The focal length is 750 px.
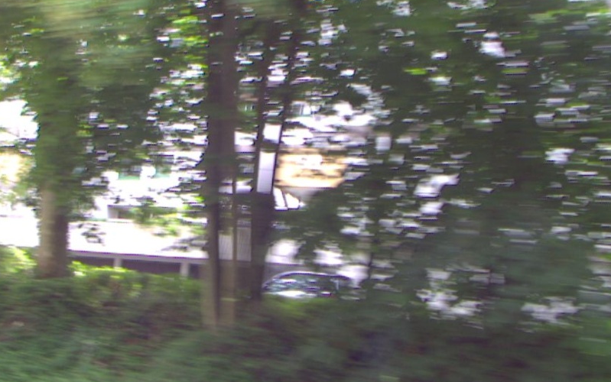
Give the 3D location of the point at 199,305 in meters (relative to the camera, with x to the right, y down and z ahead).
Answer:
(-1.38, 1.43, 9.73)

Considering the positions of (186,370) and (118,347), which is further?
(118,347)

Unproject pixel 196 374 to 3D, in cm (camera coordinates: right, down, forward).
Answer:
(-105, 169, 705)

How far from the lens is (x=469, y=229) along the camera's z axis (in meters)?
5.90

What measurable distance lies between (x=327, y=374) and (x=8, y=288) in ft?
14.5

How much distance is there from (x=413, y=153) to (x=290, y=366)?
2.70 m

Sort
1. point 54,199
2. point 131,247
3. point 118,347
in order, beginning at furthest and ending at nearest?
1. point 131,247
2. point 54,199
3. point 118,347

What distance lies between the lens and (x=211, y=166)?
8124 millimetres

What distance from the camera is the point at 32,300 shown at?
9004 millimetres

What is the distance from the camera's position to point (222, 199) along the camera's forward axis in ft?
25.7

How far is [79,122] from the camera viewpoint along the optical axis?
9414 millimetres

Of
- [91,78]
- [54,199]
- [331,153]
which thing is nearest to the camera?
[91,78]

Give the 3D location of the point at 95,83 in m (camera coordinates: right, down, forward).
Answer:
(-1.16, -0.57, 4.20)

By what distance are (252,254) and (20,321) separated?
10.4 ft

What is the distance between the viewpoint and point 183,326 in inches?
359

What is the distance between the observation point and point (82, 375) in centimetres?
771

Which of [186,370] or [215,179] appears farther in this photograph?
[215,179]

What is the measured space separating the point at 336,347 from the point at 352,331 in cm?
98

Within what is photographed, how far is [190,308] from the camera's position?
367 inches

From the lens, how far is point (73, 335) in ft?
28.8

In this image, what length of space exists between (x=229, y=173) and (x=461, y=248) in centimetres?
290

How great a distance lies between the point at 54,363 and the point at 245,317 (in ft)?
7.19

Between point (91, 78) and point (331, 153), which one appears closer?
point (91, 78)
